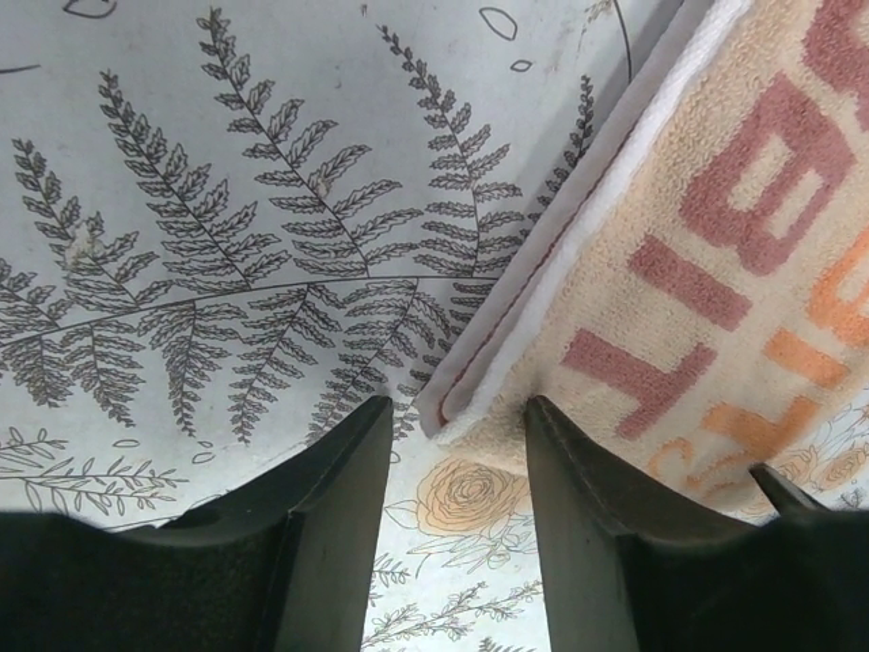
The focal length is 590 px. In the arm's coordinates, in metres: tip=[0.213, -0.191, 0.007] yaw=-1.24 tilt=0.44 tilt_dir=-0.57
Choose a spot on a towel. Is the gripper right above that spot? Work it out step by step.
Towel: pixel (830, 193)
Spot straight below the gripper: (456, 408)
Offset right in the image ≈ 0.093 m
Offset up in the image ≈ 0.048 m
Image right, in the arm's axes = (cos(yaw), sin(yaw)) = (cos(-1.24), sin(-1.24)) = (0.325, -0.946)
Image up, in the arm's axes = (-sin(yaw), cos(yaw)) = (0.946, 0.325)
Move = offset right * image right + offset up * image up = 0.093 * (0.325, -0.946) + 0.048 * (0.946, 0.325) = (0.076, -0.072) m
Target = tip + move = (0.213, -0.191) + (0.076, -0.072) = (0.289, -0.263) m
Distance to move = sqrt(0.076^2 + (-0.072)^2) = 0.105 m
Lined up (within 0.02 m)? 0.105 >= 0.02, so no
